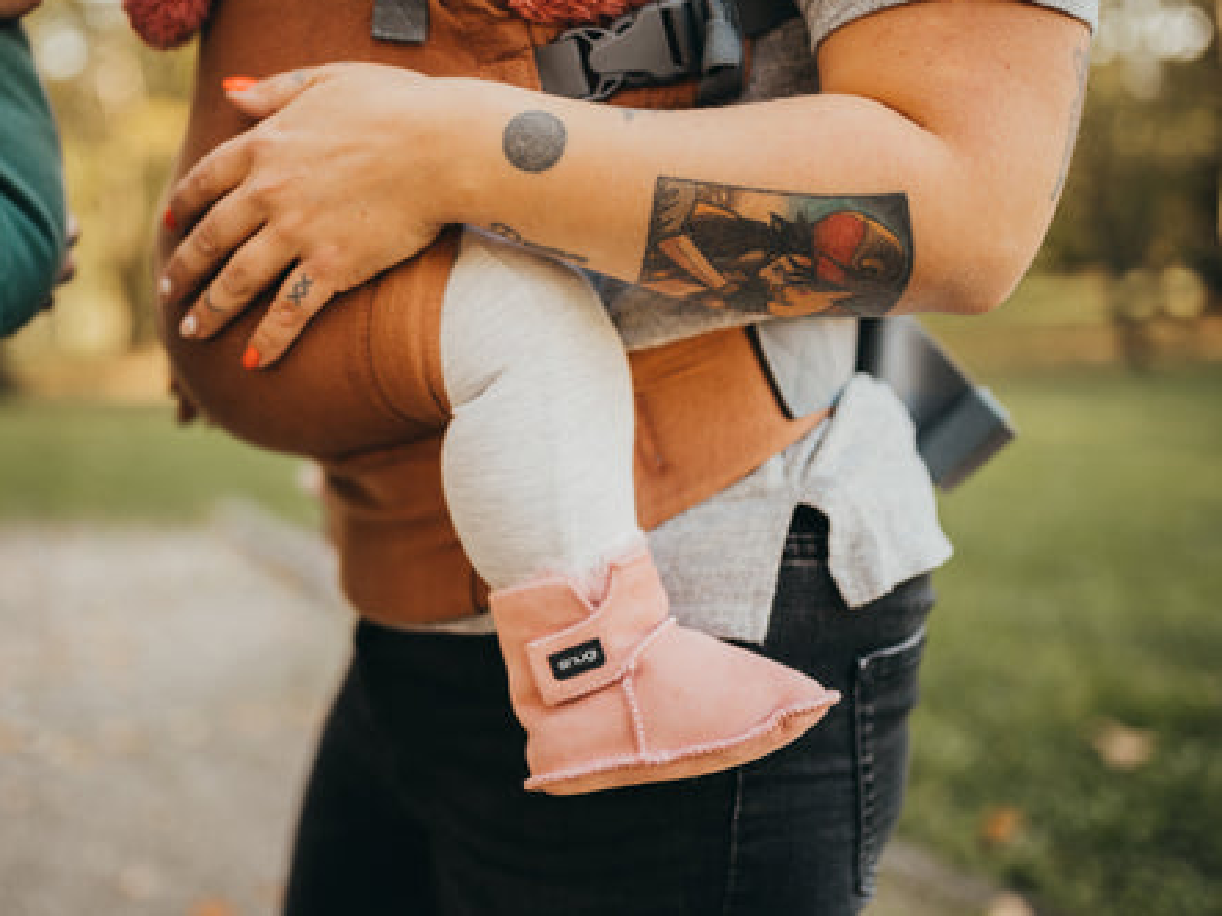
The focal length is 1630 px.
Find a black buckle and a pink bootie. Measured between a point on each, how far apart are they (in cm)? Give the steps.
Black buckle: at (646, 48), depth ≈ 70.6 cm
Pink bootie: at (638, 688), depth ≈ 68.6 cm
Difference across the image ≈ 27.4 cm
Depth difference = 70.6 − 68.6 = 2.0 cm
Straight-line distance = √(difference across the image² + depth difference²) = √(27.4² + 2.0²) = 27.5 cm
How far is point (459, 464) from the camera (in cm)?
70.2
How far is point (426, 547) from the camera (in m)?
0.779
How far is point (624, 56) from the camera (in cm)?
70.6
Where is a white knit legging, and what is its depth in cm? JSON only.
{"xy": [533, 417], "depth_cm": 68.9}
